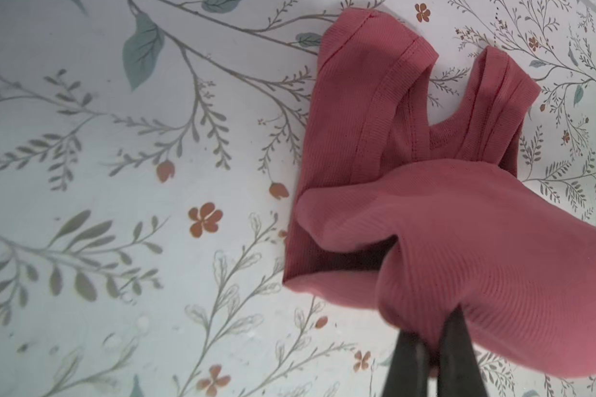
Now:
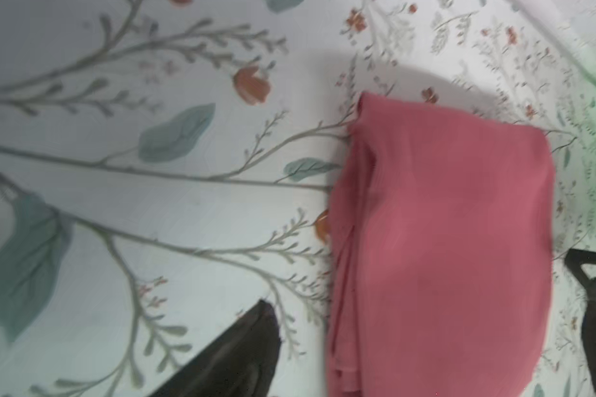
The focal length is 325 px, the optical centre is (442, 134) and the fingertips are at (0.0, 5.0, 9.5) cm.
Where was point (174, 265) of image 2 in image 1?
[220, 77]
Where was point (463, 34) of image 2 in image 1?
out of view
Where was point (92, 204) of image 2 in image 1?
[175, 27]
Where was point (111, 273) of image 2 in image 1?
[184, 70]
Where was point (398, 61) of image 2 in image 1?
out of view
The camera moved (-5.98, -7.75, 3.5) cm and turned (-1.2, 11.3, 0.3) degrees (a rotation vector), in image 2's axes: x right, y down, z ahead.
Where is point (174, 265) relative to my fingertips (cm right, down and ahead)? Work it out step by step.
Match in image 1: (220, 77)
Lens distortion: small
Without the rotation = (220, 77) rotated by (1.2, -11.3, -0.3) degrees = (108, 60)
Disparity in y = 60 - 265 = -205 px
Pixels from centre = 60 - 134 = -74 px
Depth = (focal length * move down - pixels from centre * move ahead) / disparity = (325 * (-7.75) - (-74) * 3.5) / (-205) = (-2518.75 - (-259)) / (-205) = -2259.75 / (-205) = 11.0 cm
Right of the camera ~ -9.1 cm
Down from the camera ~ 4.2 cm
From the fingertips = (right, down, depth) - fingertips = (-9.1, 4.2, 11.0) - (0.0, 5.0, 9.5) = (-9.1, -0.8, 1.5) cm
Is that point where the fingertips would close? no
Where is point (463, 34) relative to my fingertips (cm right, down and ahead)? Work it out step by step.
Match in image 1: out of view, so can't triangulate
Depth by eye ~ 25.2 cm
Right of the camera ~ 1.6 cm
Down from the camera ~ -7.3 cm
From the fingertips = (right, down, depth) - fingertips = (1.6, -7.3, 25.2) - (0.0, 5.0, 9.5) = (1.6, -12.3, 15.7) cm
Is that point where the fingertips would close? no
